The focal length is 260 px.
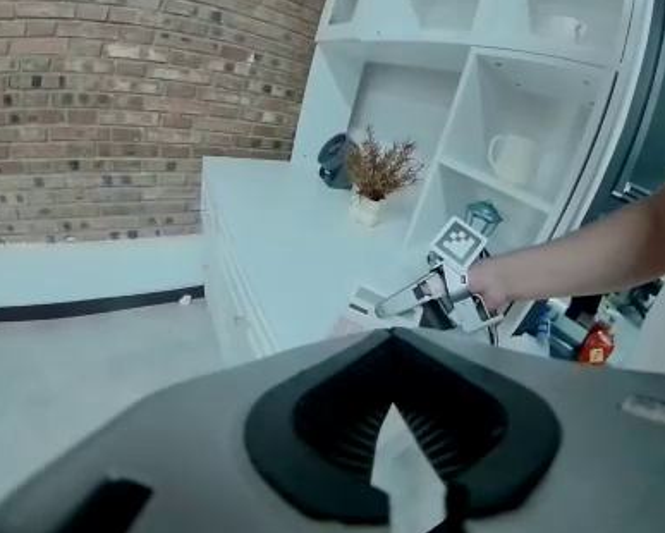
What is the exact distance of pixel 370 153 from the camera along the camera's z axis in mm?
598

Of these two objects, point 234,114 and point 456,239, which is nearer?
point 456,239

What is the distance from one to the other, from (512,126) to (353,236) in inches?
20.71

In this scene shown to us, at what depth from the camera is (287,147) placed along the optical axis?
1.136 metres

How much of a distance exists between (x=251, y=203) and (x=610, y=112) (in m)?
0.798

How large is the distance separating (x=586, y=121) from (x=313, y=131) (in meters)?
0.964

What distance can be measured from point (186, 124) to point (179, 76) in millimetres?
184

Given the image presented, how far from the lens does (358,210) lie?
27.60 inches

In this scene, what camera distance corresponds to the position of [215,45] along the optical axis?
2.356 ft

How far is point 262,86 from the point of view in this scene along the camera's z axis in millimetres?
903

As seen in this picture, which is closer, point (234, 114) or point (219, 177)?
point (219, 177)

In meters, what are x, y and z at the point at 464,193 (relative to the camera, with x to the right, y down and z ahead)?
(0.324, -0.172, 0.562)

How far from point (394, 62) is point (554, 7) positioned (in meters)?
0.584

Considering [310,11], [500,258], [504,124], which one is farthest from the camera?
[310,11]

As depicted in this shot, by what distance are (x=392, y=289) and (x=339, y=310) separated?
0.126 m

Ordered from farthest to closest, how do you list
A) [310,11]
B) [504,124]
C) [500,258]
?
[310,11]
[504,124]
[500,258]

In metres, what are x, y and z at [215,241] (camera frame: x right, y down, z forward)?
(-0.330, -0.061, 0.720)

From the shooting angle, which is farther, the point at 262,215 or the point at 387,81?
the point at 387,81

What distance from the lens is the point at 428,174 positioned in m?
0.528

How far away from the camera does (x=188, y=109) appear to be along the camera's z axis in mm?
829

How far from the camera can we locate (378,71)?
861 millimetres

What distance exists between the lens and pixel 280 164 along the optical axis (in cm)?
101.7

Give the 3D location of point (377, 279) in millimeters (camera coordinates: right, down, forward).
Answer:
(89, 28, 523)
